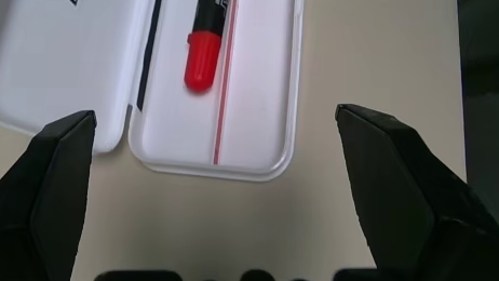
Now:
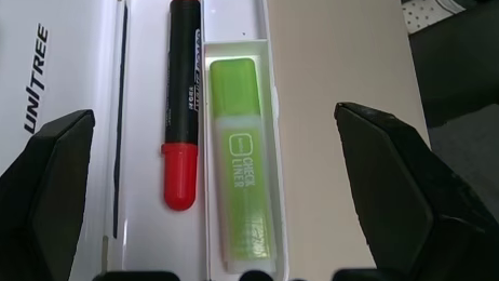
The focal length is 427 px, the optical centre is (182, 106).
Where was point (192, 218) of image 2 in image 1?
[209, 103]
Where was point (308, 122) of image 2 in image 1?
[332, 27]
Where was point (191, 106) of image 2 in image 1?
[218, 1]
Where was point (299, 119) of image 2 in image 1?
[324, 23]
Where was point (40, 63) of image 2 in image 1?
out of view
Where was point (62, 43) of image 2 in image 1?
out of view
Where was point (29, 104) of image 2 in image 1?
out of view
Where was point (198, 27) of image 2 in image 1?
out of view
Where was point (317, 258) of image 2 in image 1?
[321, 147]
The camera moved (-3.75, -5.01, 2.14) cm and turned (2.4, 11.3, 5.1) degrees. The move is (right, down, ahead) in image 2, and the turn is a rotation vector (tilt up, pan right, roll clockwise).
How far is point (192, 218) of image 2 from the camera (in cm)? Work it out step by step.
Same point in image 1: (209, 103)
Lens distortion: small
With the camera's turn undone = (209, 103) rotated by (-2.4, -11.3, -5.1) degrees = (125, 122)
Shift in y = 122 - 218 = -96 px
Pixels from centre = 122 - 106 = 16 px
Depth = (focal length * move down - pixels from centre * move ahead) / shift = (427 * (-5.01) - 16 * 2.14) / (-96) = (-2139.27 - 34.24) / (-96) = -2173.51 / (-96) = 22.6 cm
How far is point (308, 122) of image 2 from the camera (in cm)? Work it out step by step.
Same point in image 1: (332, 27)
Lens distortion: small
With the camera's turn undone = (332, 27) rotated by (-2.4, -11.3, -5.1) degrees = (236, 40)
Shift in y = 40 - 122 = -82 px
Pixels from centre = 40 - 106 = -66 px
Depth = (focal length * move down - pixels from centre * move ahead) / shift = (427 * (-5.01) - (-66) * 2.14) / (-82) = (-2139.27 - (-141.24)) / (-82) = -1998.03 / (-82) = 24.4 cm
